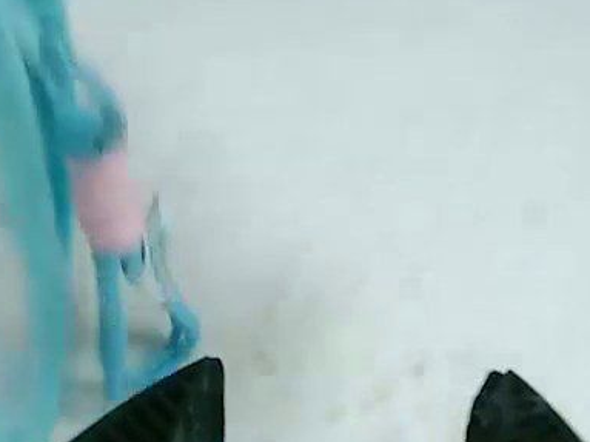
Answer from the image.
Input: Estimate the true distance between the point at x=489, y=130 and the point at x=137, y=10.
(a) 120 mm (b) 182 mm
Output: (b)
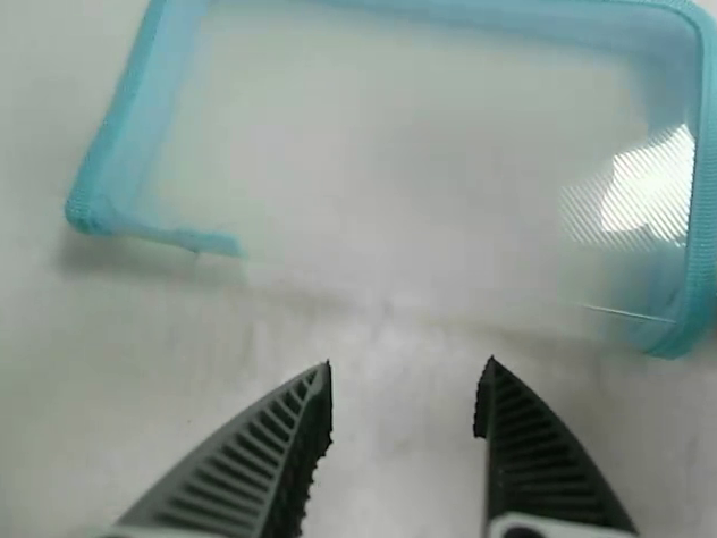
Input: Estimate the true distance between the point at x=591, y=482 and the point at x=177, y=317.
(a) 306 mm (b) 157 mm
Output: (b)
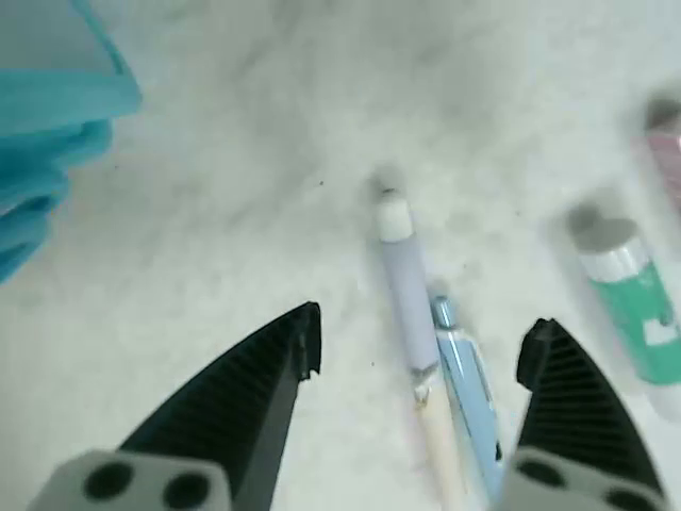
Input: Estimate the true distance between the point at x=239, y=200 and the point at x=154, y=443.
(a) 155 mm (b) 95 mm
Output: (b)
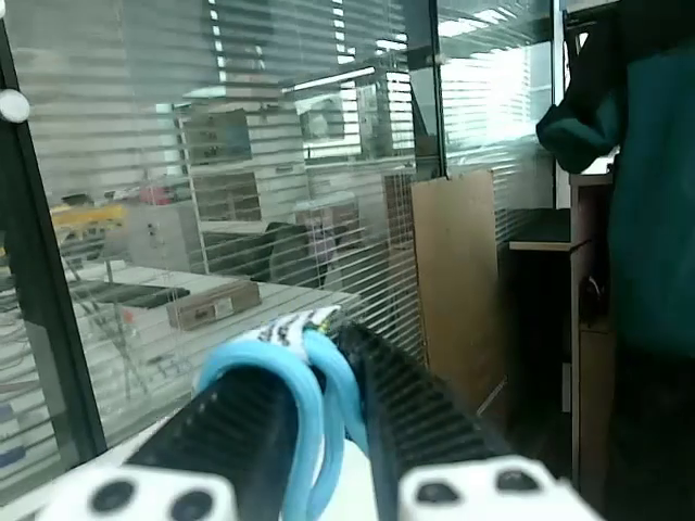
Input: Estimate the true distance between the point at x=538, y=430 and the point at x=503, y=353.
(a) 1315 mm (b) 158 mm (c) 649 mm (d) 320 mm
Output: (d)
